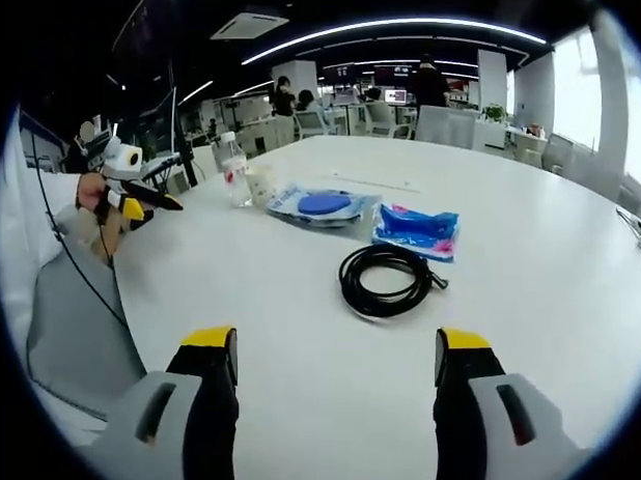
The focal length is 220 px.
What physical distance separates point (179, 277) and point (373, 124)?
3068 mm

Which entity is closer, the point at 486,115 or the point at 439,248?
the point at 439,248

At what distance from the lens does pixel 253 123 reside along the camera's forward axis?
439.1 centimetres

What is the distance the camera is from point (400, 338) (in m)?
0.20

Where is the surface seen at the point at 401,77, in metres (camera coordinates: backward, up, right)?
(-2.473, 2.471, 1.206)

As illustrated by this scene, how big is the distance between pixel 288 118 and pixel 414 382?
3.92 metres

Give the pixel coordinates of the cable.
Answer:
[390,280]

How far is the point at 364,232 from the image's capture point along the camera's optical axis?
0.35 meters

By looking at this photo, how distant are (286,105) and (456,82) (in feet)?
14.02

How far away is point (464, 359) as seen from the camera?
0.06 metres

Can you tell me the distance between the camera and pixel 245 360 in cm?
19.5

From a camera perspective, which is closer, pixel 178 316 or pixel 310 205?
pixel 178 316

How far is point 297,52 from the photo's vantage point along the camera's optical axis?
162.69 inches

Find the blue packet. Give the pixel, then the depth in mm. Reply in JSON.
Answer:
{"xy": [413, 225], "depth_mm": 319}

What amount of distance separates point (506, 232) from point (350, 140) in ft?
2.86

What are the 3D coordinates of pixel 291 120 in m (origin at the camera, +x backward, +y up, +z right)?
(-3.342, 2.038, -0.511)

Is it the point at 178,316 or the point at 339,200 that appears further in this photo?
the point at 339,200

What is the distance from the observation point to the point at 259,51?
3.53 meters

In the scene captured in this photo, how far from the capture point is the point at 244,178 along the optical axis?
0.46 metres
